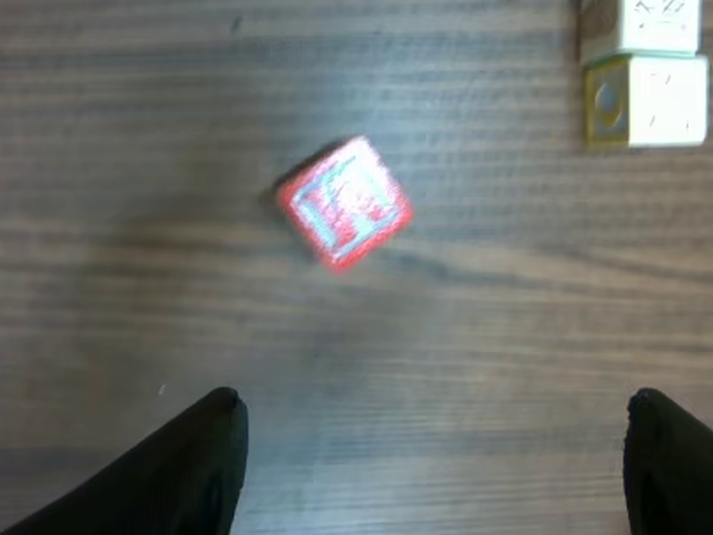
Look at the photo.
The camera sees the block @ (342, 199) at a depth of 17 centimetres.
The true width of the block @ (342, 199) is 3 centimetres.
